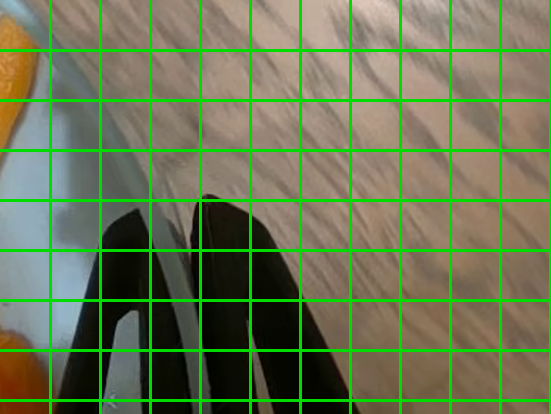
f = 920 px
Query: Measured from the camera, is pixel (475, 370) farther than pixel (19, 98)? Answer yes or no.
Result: Yes.
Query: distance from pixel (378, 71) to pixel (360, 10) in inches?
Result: 1.4 in.
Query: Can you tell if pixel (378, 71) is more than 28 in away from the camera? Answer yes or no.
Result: No.
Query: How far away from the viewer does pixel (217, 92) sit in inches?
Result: 21.2 in.
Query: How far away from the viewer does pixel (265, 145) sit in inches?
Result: 21.6 in.
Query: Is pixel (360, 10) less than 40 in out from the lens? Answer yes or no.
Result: Yes.
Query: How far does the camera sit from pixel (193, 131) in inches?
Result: 21.4 in.
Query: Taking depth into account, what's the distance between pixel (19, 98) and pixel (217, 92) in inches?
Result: 16.3 in.
